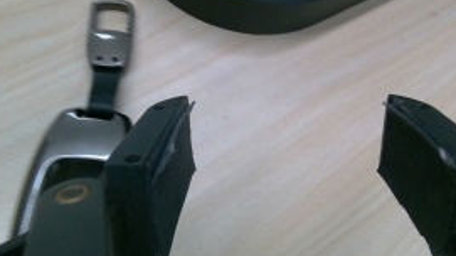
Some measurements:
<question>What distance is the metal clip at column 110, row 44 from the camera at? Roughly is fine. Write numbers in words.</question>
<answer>seventeen centimetres</answer>
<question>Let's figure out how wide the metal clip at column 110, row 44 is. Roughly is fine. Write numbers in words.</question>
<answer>two centimetres</answer>
